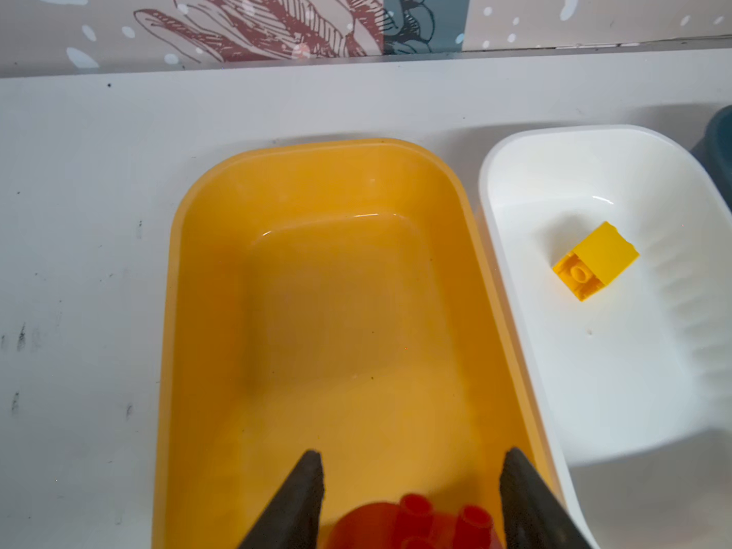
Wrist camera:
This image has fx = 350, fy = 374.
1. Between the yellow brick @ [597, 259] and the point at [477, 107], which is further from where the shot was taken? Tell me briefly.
The point at [477, 107] is deeper.
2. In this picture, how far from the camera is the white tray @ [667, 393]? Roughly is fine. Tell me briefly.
Depth: 214 millimetres.
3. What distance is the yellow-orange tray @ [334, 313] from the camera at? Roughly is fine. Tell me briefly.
About 240 millimetres.
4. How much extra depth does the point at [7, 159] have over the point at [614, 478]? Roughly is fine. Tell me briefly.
95 millimetres farther.
